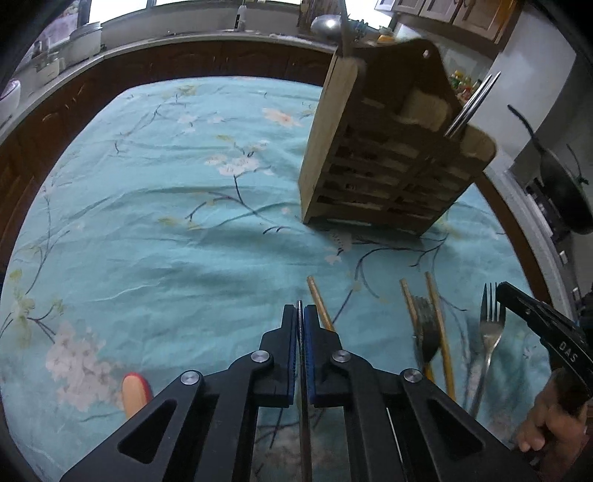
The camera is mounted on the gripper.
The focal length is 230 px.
Can you tell how far the surface at (432, 249) is from the camera? Answer: 0.224 meters
Need to know the nearer one: the surface at (473, 282) or the surface at (109, 287). Answer: the surface at (109, 287)
Looking at this photo, what's the depth of the surface at (152, 121)? Answer: 0.231 meters
what's the real distance the surface at (427, 109) to the surface at (490, 189) Answer: 0.492 meters
How far apart, point to point, are the surface at (152, 121) and the surface at (473, 282)? Answer: 0.473 meters
What depth would a depth sensor at the camera report for the surface at (490, 189)? Answer: 0.416 meters
